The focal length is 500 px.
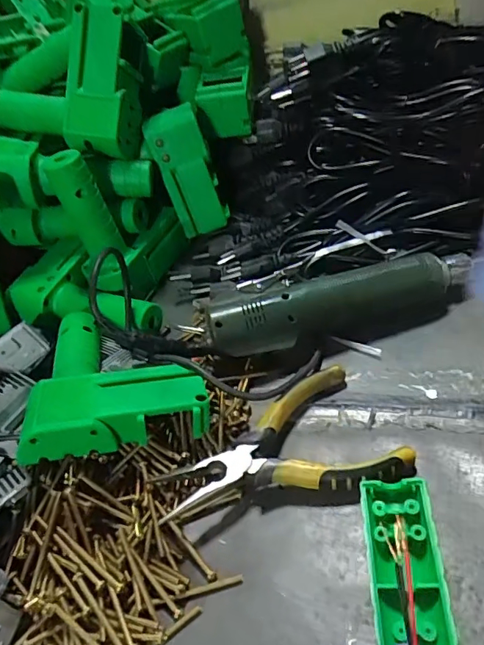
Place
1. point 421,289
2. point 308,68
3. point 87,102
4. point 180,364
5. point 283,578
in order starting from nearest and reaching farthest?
point 283,578 → point 180,364 → point 421,289 → point 87,102 → point 308,68

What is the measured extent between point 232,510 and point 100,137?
0.32m

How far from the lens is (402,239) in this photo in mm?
433

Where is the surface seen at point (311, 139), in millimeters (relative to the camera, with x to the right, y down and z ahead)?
(68, -181, 490)

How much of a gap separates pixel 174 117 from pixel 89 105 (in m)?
0.08

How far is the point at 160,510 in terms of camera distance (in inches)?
12.11

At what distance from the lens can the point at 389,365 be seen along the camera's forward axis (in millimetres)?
362

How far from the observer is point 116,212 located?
45.6cm

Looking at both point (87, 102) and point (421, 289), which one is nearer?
point (421, 289)

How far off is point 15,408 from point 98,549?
115mm

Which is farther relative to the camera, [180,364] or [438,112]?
[438,112]

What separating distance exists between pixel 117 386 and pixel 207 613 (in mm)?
142

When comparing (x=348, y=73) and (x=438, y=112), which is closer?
(x=438, y=112)

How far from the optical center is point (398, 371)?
357 millimetres

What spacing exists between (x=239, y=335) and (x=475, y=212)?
9.06 inches

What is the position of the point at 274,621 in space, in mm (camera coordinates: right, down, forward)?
(17, 156, 263)

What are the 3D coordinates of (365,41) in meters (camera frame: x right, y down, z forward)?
(0.114, -0.260, 0.458)

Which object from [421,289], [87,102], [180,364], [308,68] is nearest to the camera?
[180,364]

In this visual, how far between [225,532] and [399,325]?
0.681ft

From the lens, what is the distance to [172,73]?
49.9 cm

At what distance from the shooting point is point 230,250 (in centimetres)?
48.6

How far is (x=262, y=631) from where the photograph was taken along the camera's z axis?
0.26 meters

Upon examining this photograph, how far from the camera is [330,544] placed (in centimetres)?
28.3
